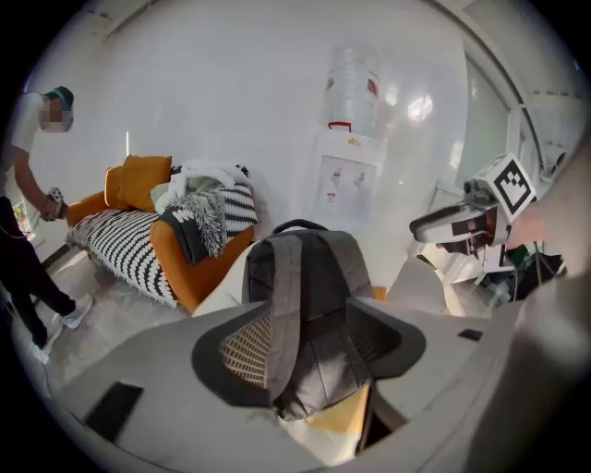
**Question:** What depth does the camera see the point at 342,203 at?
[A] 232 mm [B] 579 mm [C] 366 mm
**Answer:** [B] 579 mm

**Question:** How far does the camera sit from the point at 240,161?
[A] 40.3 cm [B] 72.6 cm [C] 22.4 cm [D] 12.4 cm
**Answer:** [B] 72.6 cm

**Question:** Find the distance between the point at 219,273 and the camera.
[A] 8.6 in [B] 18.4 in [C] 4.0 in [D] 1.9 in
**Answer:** [B] 18.4 in

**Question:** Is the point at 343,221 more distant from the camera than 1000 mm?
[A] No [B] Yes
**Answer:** [A] No

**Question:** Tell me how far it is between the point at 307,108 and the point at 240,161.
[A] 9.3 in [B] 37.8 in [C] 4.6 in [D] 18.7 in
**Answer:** [D] 18.7 in

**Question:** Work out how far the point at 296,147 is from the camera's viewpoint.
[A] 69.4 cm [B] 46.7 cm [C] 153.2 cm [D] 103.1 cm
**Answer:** [A] 69.4 cm

